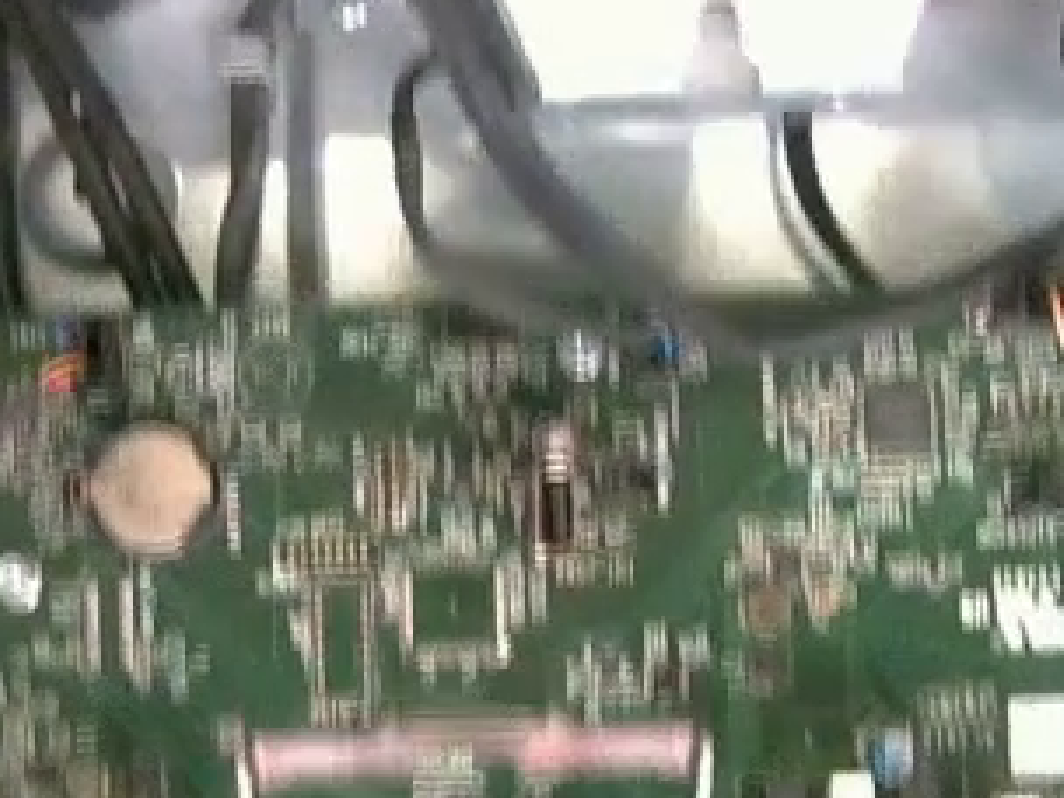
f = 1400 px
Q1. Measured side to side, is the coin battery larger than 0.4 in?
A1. Yes

